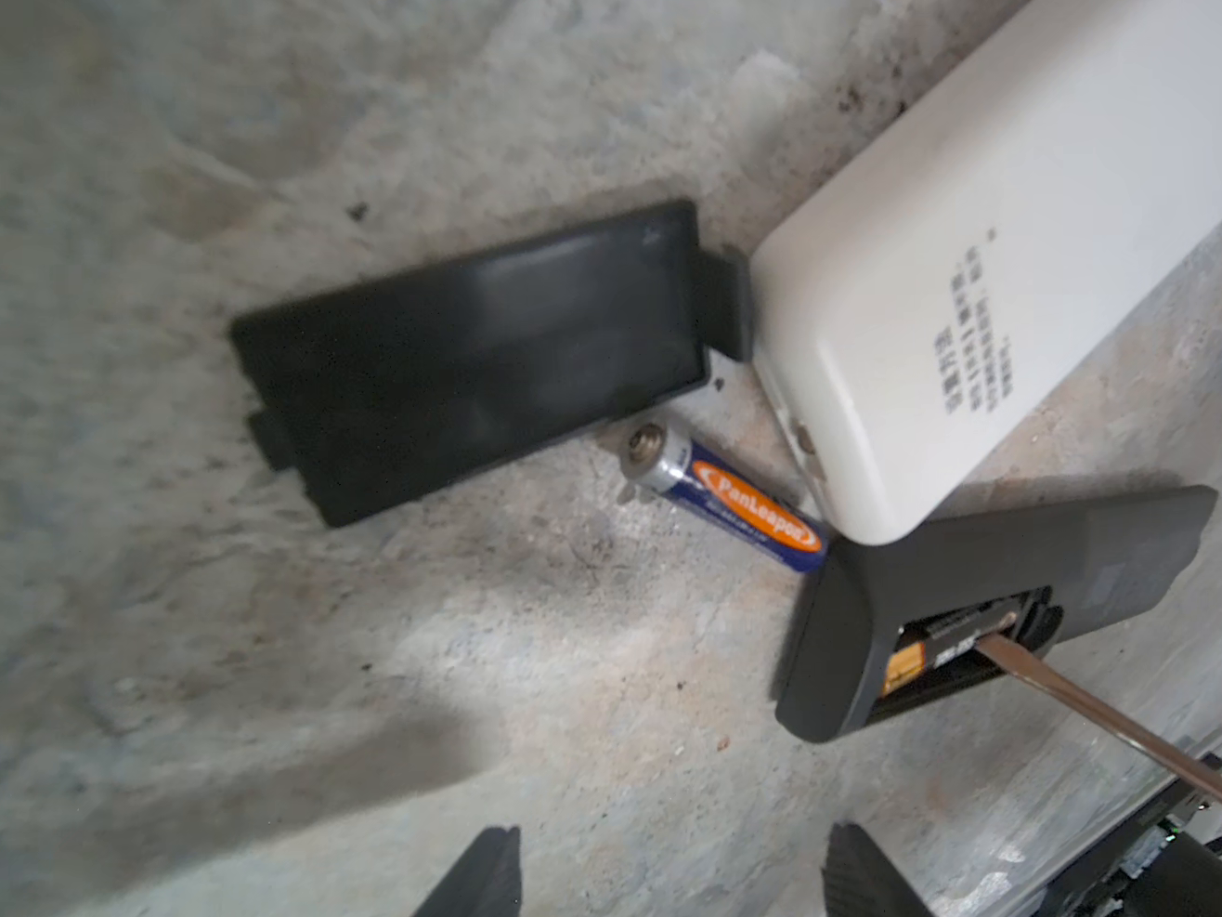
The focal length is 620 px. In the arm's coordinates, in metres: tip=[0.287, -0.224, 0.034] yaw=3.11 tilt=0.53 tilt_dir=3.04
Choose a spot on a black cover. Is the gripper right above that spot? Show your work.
Black cover: at (471, 361)
Going straight down, the gripper lands at: (597, 733)
Gap right in the picture ≈ -0.014 m
Gap up in the picture ≈ 0.068 m
Picture right, in the arm's axes = (cos(yaw), sin(yaw)) = (cos(3.11), sin(3.11)) = (-1.000, 0.032)
Picture up, in the arm's axes = (-sin(yaw), cos(yaw)) = (-0.032, -1.000)
Move = gap right × picture right + gap up × picture up = -0.014 × (-1.000, 0.032) + 0.068 × (-0.032, -1.000) = (0.012, -0.068) m
Goal = tip + move = (0.287, -0.224) + (0.012, -0.068) = (0.299, -0.292) m
Distance to move = √(0.012² + (-0.068)²) = 0.069 m
Lined up (within 0.02 m)? 0.069 ≥ 0.02, so no
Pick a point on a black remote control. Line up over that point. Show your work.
Black remote control: at (1002, 584)
Going straight down, the gripper lands at: (597, 733)
Gap right in the picture ≈ 0.092 m
Gap up in the picture ≈ 0.008 m
Picture right, in the arm's axes = (cos(yaw), sin(yaw)) = (cos(3.11), sin(3.11)) = (-1.000, 0.032)
Picture up, in the arm's axes = (-sin(yaw), cos(yaw)) = (-0.032, -1.000)
Move = gap right × picture right + gap up × picture up = 0.092 × (-1.000, 0.032) + 0.008 × (-0.032, -1.000) = (-0.092, -0.005) m
Goal = tip + move = (0.287, -0.224) + (-0.092, -0.005) = (0.195, -0.229) m
Distance to move = √((-0.092)² + (-0.005)²) = 0.092 m
Lined up to begin with (within 0.02 m)? 0.092 ≥ 0.02, so no
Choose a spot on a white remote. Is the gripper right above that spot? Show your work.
White remote: at (1020, 227)
Going straight down, the gripper lands at: (597, 733)
Gap right in the picture ≈ 0.061 m
Gap up in the picture ≈ 0.079 m
Picture right, in the arm's axes = (cos(yaw), sin(yaw)) = (cos(3.11), sin(3.11)) = (-1.000, 0.032)
Picture up, in the arm's axes = (-sin(yaw), cos(yaw)) = (-0.032, -1.000)
Move = gap right × picture right + gap up × picture up = 0.061 × (-1.000, 0.032) + 0.079 × (-0.032, -1.000) = (-0.064, -0.077) m
Goal = tip + move = (0.287, -0.224) + (-0.064, -0.077) = (0.223, -0.301) m
Distance to move = √((-0.064)² + (-0.077)²) = 0.100 m
Lined up (within 0.02 m)? 0.100 ≥ 0.02, so no
